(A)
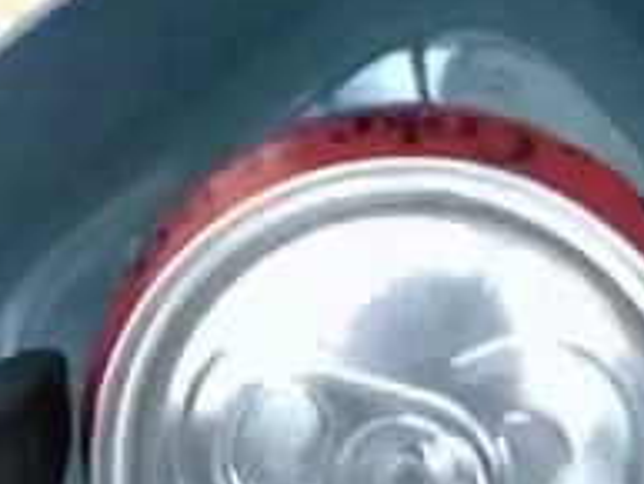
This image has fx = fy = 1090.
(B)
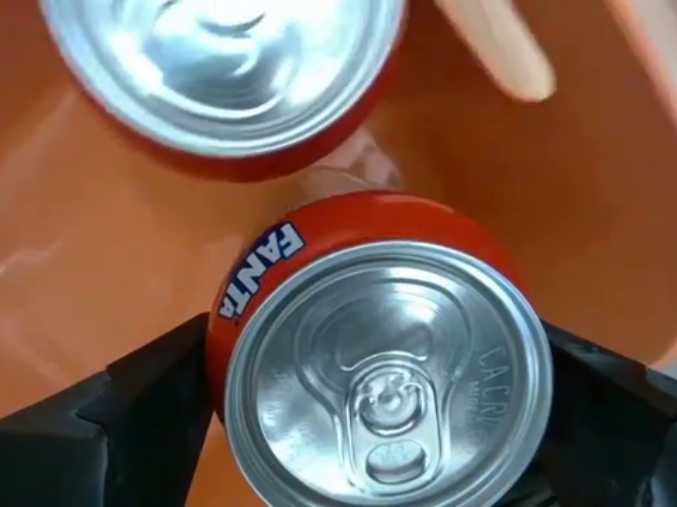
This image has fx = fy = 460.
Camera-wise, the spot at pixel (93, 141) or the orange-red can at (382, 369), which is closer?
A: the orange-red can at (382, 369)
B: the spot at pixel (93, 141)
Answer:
A: the orange-red can at (382, 369)
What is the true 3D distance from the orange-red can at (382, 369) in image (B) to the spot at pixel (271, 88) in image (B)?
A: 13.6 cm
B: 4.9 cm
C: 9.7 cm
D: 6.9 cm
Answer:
B: 4.9 cm
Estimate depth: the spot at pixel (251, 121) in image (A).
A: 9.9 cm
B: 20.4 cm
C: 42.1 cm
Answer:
B: 20.4 cm
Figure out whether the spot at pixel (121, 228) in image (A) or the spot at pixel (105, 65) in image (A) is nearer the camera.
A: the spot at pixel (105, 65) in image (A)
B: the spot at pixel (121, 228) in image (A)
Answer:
A: the spot at pixel (105, 65) in image (A)
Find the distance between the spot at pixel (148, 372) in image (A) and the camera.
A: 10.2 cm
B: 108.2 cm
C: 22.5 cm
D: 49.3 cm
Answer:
A: 10.2 cm
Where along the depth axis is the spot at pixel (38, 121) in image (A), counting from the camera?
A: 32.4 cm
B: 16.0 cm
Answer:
B: 16.0 cm
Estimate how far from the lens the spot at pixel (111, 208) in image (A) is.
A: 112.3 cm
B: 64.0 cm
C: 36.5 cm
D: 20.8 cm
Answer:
D: 20.8 cm
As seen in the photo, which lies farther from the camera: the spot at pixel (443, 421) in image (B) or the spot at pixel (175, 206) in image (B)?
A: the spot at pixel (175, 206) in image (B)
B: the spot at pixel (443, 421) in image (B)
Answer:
A: the spot at pixel (175, 206) in image (B)
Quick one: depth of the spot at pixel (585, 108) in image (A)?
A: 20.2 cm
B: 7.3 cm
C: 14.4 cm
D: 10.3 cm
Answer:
A: 20.2 cm
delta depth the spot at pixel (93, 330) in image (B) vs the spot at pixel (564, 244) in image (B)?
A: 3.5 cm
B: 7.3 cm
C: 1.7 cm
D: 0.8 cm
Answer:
B: 7.3 cm
